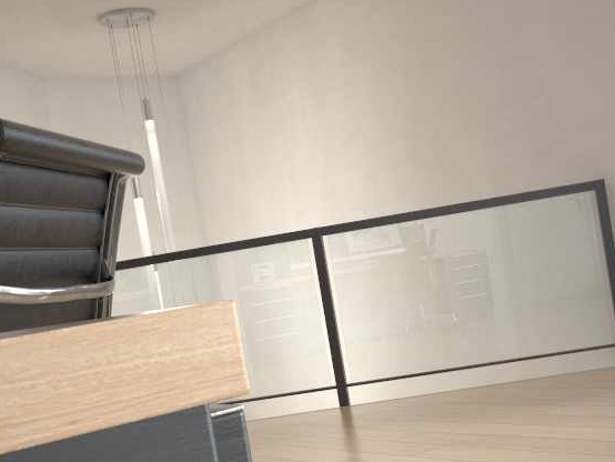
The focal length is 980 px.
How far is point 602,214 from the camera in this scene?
16.9 feet

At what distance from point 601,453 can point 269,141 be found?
5133mm

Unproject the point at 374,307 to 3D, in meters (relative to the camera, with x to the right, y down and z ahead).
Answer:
(0.37, 0.42, 5.41)

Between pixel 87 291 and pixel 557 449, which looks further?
pixel 557 449

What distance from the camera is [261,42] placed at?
25.9ft

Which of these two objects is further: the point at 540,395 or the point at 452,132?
the point at 452,132

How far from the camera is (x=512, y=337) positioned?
207 inches

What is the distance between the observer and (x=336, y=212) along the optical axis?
7311 mm

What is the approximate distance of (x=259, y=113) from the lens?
8031 mm

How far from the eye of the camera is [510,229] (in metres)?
5.27

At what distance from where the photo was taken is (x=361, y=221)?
541 centimetres

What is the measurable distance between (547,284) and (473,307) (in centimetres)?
42

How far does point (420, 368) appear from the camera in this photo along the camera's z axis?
5357 millimetres

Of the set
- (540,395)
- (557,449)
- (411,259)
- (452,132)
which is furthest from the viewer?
(452,132)

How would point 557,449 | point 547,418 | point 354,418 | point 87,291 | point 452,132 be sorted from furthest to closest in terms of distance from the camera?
point 452,132, point 354,418, point 547,418, point 557,449, point 87,291

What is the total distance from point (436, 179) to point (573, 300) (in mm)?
1490

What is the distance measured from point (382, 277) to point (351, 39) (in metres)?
2.21

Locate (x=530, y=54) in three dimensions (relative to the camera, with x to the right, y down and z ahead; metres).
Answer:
(1.27, -1.01, 5.61)

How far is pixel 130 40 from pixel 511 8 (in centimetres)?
269

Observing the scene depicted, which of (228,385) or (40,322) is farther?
(40,322)

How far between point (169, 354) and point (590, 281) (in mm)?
5039

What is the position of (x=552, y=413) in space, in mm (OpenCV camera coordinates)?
(1040, 776, 4088)

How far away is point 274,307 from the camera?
18.1 ft
